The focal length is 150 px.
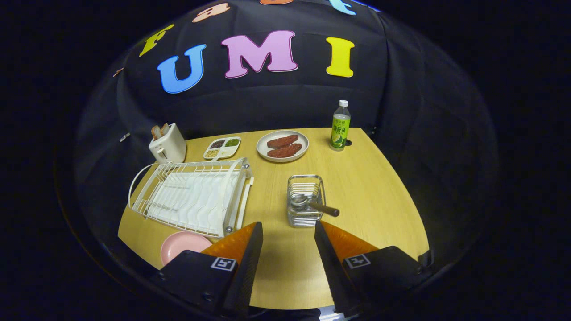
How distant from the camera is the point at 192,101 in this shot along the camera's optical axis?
0.588 metres

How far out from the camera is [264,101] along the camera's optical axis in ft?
2.206

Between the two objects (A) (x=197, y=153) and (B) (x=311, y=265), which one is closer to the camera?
(B) (x=311, y=265)

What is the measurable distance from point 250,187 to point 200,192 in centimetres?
16.8

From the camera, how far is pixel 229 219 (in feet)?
0.866

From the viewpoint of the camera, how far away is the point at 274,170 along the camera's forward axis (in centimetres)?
47.9

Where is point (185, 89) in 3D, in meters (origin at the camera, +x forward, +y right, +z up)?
(0.527, -0.552, 0.470)

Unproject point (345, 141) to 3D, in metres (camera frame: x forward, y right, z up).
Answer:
(0.525, 0.215, 0.109)

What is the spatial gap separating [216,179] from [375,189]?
19.97 inches

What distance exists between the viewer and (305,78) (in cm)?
60.3

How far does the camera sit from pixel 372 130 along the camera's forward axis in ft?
2.886

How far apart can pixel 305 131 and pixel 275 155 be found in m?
0.261

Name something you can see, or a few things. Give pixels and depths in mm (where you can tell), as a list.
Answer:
- white wire dish rack (191, 196)
- pink plate (181, 246): 240 mm
- wooden table (370, 196): 372 mm
- white toaster (167, 143): 430 mm
- small wire basket (304, 200)
- green-labelled bottle (340, 125): 476 mm

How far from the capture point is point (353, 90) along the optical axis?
26.16 inches

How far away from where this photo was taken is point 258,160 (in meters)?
0.529

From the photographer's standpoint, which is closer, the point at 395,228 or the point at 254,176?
the point at 395,228

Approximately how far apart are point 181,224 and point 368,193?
0.549 m

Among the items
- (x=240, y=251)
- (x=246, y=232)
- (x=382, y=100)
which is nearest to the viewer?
(x=240, y=251)
